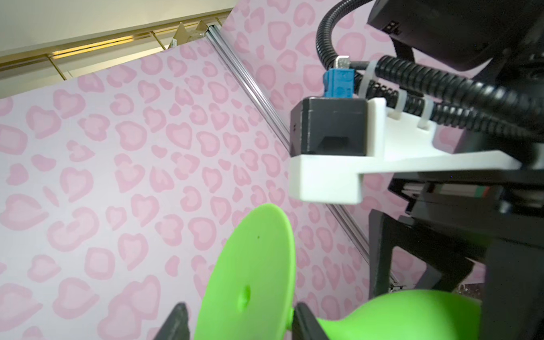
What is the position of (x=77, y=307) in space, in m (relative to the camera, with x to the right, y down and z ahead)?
(-0.323, 0.214, 0.413)

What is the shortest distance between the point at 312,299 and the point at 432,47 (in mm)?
687

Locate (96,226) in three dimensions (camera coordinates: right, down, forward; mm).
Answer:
(-332, 99, 473)

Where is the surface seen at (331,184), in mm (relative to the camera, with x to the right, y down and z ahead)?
(25, 6, 121)

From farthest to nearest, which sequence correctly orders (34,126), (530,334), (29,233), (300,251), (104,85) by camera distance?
(300,251)
(104,85)
(34,126)
(29,233)
(530,334)

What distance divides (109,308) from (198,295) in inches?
6.58

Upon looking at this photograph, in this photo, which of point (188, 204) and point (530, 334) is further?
point (188, 204)

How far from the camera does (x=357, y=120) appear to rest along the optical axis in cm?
12.3

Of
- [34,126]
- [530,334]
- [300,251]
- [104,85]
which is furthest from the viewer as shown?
[300,251]

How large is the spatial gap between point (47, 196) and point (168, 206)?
222 mm

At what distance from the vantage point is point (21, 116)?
45.1cm

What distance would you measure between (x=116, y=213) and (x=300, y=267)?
48.0 cm

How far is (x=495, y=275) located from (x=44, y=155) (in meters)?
0.617

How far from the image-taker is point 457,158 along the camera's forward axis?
126 millimetres

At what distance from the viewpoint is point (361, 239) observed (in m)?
0.911

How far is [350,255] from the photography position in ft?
2.902

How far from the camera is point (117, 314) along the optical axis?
446 mm

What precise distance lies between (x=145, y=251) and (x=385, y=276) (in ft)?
1.534

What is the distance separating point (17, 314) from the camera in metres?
0.364

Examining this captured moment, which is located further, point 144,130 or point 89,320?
point 144,130

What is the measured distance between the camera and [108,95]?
57.5 cm

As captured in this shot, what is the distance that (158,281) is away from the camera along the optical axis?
50.8cm

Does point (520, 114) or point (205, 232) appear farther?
point (205, 232)
